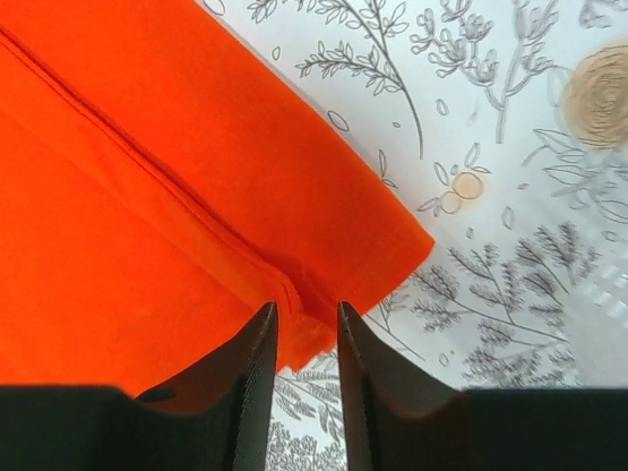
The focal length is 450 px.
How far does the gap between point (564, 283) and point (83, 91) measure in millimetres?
227

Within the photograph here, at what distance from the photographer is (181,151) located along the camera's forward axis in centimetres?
18.8

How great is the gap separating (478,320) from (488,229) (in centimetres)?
4.6

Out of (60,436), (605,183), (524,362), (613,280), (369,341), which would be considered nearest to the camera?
(60,436)

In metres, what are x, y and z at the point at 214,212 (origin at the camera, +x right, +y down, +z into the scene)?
(-0.043, -0.010, 0.193)

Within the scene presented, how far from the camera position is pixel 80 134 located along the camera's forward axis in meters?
0.18

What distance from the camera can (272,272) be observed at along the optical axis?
7.70 inches

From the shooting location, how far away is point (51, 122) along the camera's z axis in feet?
0.60

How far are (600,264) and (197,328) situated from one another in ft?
0.63

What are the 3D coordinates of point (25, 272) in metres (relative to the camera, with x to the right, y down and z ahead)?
(-0.142, 0.018, 0.214)

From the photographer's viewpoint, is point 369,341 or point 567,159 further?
point 567,159

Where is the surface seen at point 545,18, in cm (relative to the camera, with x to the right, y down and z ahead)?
(9.0, -8.4, 17.5)

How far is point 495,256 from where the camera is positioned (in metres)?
0.20

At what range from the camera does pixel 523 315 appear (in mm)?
212

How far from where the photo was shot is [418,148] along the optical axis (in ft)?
0.63

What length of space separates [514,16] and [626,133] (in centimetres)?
6.8

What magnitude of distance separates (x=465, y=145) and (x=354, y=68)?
5.6 centimetres

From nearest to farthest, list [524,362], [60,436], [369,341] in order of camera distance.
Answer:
[60,436] < [369,341] < [524,362]

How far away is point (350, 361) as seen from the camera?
10.1 centimetres

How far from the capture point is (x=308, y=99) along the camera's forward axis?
7.35 inches

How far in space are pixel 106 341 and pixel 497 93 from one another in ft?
0.71

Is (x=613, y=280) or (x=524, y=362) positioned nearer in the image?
(x=613, y=280)

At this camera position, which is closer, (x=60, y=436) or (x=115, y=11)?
(x=60, y=436)
